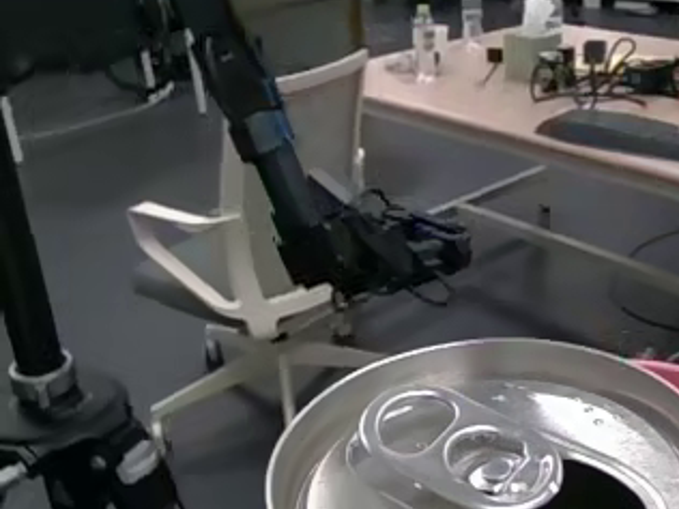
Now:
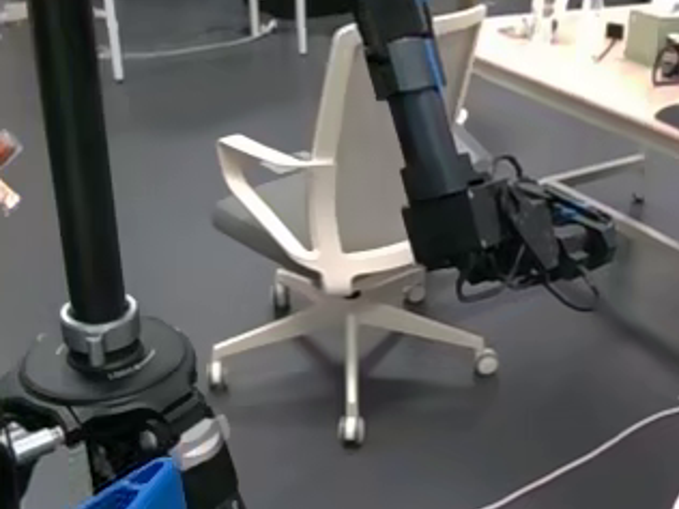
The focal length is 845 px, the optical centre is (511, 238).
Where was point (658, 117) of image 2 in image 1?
[538, 130]
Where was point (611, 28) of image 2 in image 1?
[491, 53]
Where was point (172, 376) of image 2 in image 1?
[110, 409]
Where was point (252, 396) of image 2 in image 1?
[196, 448]
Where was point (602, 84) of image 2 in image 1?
[487, 107]
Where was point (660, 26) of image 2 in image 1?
[533, 46]
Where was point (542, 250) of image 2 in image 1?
[396, 261]
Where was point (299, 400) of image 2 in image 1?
[243, 445]
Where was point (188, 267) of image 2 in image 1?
[115, 336]
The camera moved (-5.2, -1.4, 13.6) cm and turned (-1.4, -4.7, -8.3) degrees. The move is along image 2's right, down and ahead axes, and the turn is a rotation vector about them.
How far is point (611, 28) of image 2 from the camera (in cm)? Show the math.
Same point in image 1: (491, 53)
Lens distortion: small
With the camera's turn undone = (491, 53) rotated by (1.4, 4.7, 8.3) degrees = (589, 35)
Disparity in x = 589 - 611 = -22 px
Pixels from centre = 589 - 511 = 78 px
Depth = (focal length × move right - pixels from centre × move ahead) / disparity = (845 × (-5.2) - 78 × 13.6) / (-22) = (-4394 - 1060.8) / (-22) = -5454.8 / (-22) = 247.9 cm
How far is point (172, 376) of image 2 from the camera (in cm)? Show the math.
Same point in image 1: (110, 409)
Lens distortion: small
With the camera's turn undone = (110, 409) rotated by (1.4, 4.7, 8.3) degrees = (175, 330)
Disparity in y = 330 - 376 = -46 px
Pixels from centre = 330 - 238 = 92 px
Depth = (focal length × move down - pixels from centre × move ahead) / disparity = (845 × (-1.4) - 92 × 13.6) / (-46) = (-1183 - 1251.2) / (-46) = -2434.2 / (-46) = 52.9 cm
